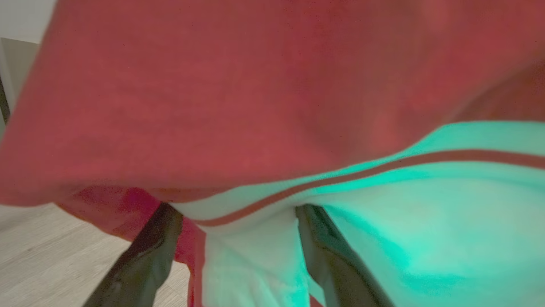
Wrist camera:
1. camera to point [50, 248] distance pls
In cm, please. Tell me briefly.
In camera coordinates, point [50, 248] has a depth of 74.6 cm.
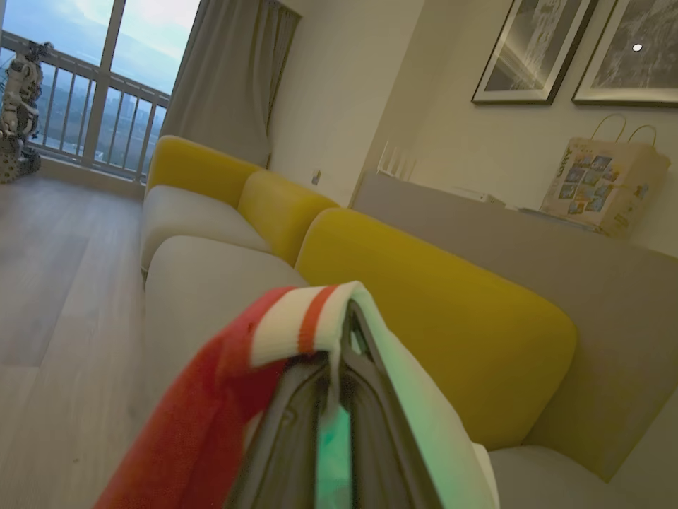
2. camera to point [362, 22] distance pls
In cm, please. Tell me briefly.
In camera coordinates, point [362, 22] has a depth of 234.1 cm.
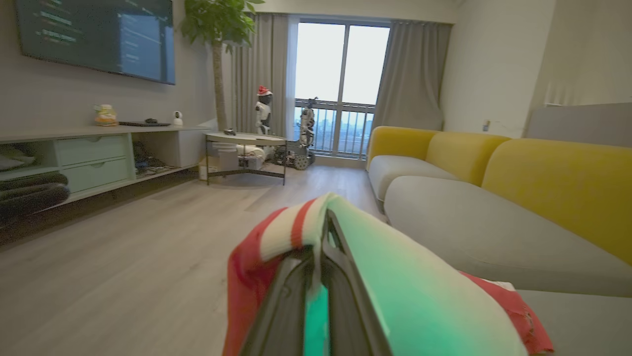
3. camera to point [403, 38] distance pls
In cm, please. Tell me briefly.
In camera coordinates, point [403, 38] has a depth of 335.2 cm.
